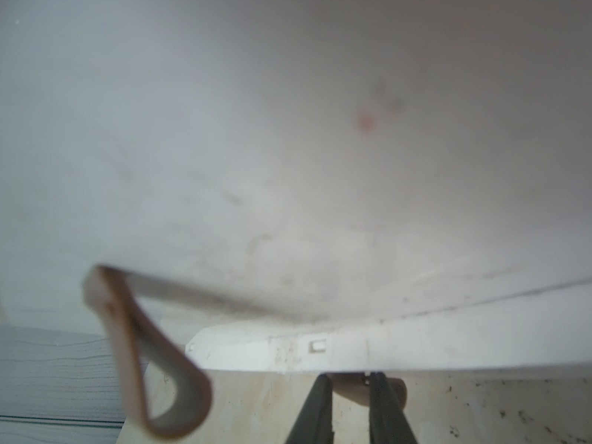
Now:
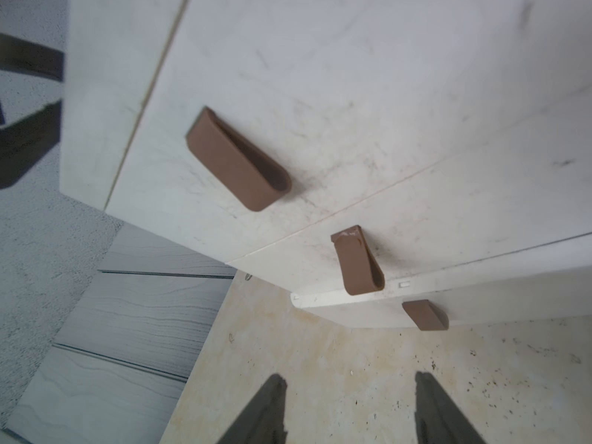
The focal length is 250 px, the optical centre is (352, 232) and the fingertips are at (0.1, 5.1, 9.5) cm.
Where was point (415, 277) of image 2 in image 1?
[335, 333]
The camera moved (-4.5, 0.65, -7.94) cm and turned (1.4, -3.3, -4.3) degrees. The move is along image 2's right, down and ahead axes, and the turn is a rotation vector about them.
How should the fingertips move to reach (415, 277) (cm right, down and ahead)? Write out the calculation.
Same point in image 1: (335, 333)
Lens distortion: small
With the camera's turn undone = (335, 333) rotated by (-1.4, 3.3, 4.3) degrees = (342, 339)
Shift in x = 342 - 415 = -73 px
Pixels from centre = 342 - 352 = -10 px
Depth = (focal length × move right - pixels from centre × move ahead) / shift = (250 × (-4.5) - (-10) × (-7.94)) / (-73) = (-1125 - 79.4) / (-73) = -1204.4 / (-73) = 16.5 cm
Right of the camera ≈ 4.2 cm
Down from the camera ≈ 2.7 cm
Offset = (right, down, depth) - fingertips = (4.2, 2.7, 16.5) - (0.1, 5.1, 9.5) = (4.1, -2.4, 7.0) cm
Between the fingers? no
